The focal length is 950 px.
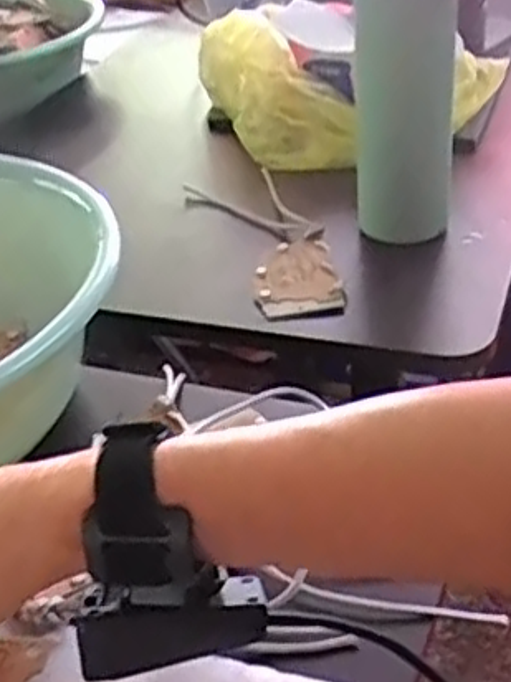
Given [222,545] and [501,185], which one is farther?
[501,185]

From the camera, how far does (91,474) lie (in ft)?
1.056

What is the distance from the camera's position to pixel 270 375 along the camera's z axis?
626 mm

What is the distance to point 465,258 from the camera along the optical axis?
2.291 feet

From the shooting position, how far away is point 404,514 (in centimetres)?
32.8

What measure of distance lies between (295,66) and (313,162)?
0.081m

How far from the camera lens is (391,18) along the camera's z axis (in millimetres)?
627

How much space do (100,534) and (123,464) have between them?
2.4 cm

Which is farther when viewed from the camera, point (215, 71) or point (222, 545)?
point (215, 71)

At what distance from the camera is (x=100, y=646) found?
13.77 inches

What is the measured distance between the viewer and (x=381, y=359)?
0.583 m

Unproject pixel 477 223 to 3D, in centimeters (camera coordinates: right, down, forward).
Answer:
(17.3, -9.2, 73.2)

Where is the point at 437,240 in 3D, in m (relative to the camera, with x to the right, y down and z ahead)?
(0.136, -0.075, 0.699)

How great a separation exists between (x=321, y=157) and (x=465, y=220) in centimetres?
14.2

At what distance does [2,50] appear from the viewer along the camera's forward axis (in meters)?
0.964

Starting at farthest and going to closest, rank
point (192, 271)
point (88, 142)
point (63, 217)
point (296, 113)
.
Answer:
point (88, 142) → point (296, 113) → point (192, 271) → point (63, 217)

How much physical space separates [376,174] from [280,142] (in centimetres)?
16.8

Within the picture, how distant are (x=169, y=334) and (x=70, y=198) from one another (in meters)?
0.119

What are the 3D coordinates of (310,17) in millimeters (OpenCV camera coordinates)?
(50, -289, 855)

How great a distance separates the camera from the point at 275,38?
0.812 m

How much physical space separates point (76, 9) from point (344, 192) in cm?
48.8

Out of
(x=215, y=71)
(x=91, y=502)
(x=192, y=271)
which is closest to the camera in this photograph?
(x=91, y=502)

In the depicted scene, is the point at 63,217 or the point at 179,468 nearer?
the point at 179,468
